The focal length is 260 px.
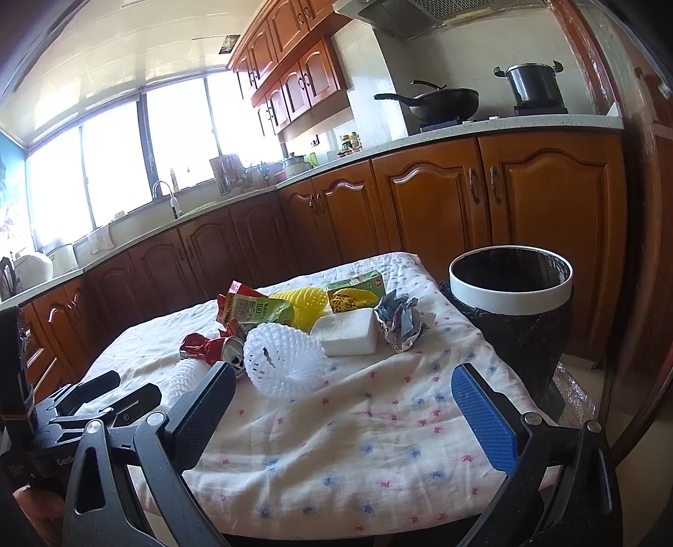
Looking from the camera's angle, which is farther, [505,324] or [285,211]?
[285,211]

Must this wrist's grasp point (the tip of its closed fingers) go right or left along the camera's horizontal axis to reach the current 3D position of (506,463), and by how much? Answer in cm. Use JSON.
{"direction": "right", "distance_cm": 4.9}

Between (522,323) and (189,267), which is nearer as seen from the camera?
(522,323)

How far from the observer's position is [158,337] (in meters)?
0.480

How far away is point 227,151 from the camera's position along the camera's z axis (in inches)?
73.49

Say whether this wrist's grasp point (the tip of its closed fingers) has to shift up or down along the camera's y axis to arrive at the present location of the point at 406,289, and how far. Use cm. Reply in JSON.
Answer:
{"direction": "up", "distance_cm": 3.5}

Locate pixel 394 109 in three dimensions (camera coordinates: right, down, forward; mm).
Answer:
(249, -840, 992)

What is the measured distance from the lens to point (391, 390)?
0.709 feet

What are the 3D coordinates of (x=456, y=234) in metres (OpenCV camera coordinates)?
(0.371, -0.174, 0.765)

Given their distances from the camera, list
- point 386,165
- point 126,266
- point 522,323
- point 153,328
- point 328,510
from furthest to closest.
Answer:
point 126,266, point 386,165, point 153,328, point 522,323, point 328,510

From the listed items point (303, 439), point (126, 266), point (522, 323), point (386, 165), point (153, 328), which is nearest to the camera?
point (303, 439)

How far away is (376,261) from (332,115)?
1660 mm

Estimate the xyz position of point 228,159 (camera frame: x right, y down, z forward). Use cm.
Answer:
(-87.4, -99.0, 168.6)

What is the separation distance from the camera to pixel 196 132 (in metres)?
1.685

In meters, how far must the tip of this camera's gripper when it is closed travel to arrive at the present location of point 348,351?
0.148

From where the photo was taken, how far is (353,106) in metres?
1.163

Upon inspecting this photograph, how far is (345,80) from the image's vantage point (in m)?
1.095

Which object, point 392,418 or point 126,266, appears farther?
point 126,266

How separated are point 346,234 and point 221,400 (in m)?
1.171

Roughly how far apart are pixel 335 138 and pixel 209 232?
3.742 feet

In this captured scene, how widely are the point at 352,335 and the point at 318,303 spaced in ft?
0.353

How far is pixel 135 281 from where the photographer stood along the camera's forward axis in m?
1.164

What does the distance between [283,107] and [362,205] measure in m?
1.239

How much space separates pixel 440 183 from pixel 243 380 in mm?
754

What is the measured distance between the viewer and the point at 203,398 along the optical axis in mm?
79

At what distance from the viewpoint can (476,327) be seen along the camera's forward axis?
10.98 inches

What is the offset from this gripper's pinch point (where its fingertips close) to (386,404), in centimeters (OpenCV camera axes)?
(3.7, 6.2, 7.3)
